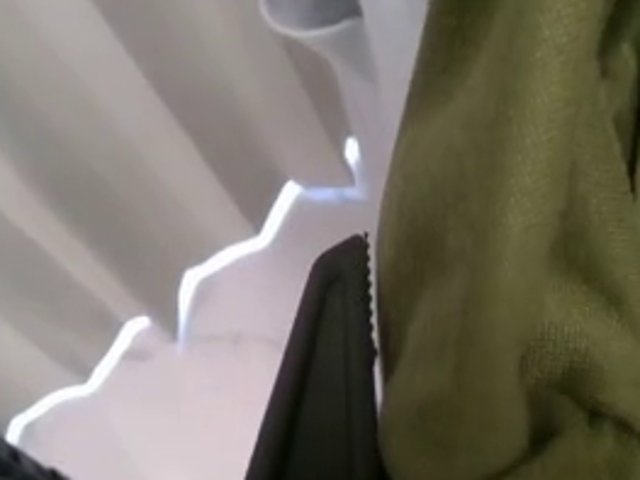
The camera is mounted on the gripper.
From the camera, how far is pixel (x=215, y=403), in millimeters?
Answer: 1332 millimeters
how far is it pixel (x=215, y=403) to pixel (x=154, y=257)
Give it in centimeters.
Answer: 27.9 centimeters
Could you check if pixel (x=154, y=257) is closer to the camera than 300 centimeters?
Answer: yes
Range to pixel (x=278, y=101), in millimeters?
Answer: 1362 millimeters
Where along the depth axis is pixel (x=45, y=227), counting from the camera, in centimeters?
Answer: 123.8 centimeters
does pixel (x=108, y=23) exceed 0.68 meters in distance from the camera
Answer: yes
